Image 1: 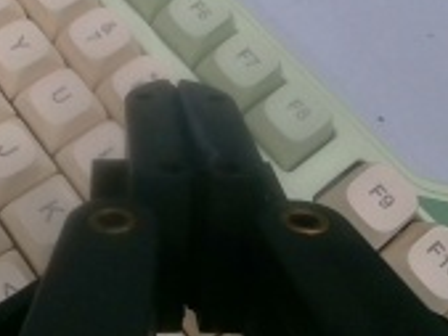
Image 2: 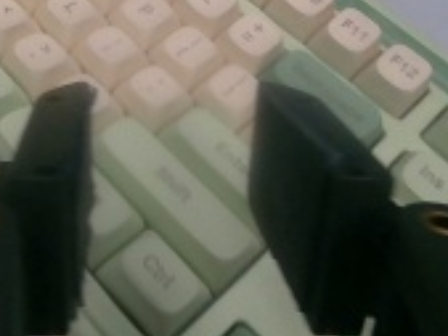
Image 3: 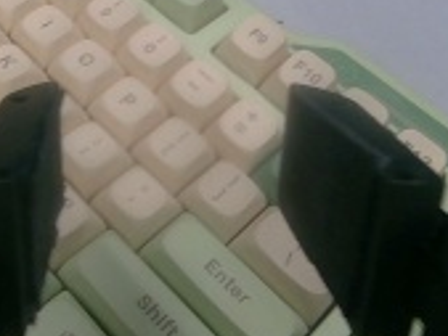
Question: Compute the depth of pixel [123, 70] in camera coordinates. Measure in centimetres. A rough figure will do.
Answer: Looks like 17 centimetres.

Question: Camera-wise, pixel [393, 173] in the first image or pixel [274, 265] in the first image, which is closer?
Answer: The closer one is pixel [274, 265] in the first image.

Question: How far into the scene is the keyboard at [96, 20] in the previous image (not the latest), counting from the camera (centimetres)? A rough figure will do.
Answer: About 17 centimetres.

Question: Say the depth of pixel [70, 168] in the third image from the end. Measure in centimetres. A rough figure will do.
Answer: I'd estimate 13 centimetres.

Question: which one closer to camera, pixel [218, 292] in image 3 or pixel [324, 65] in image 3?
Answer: Pixel [218, 292] in image 3 is in front.

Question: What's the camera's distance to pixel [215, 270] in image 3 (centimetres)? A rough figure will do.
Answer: The depth is 14 centimetres.

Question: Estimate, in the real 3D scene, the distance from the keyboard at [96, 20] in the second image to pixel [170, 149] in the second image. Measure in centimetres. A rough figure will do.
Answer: Around 5 centimetres, point to point.

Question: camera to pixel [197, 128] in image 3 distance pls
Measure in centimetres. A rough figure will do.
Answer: Around 17 centimetres.

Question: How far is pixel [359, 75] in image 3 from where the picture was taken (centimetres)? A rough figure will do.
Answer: Roughly 19 centimetres from the viewpoint.

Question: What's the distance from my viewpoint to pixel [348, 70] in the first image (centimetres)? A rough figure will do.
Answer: Pixel [348, 70] in the first image sits about 22 centimetres away.

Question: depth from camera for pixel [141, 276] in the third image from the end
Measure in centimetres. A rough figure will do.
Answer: Roughly 6 centimetres.

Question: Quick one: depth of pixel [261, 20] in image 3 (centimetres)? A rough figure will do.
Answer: Maybe 18 centimetres.

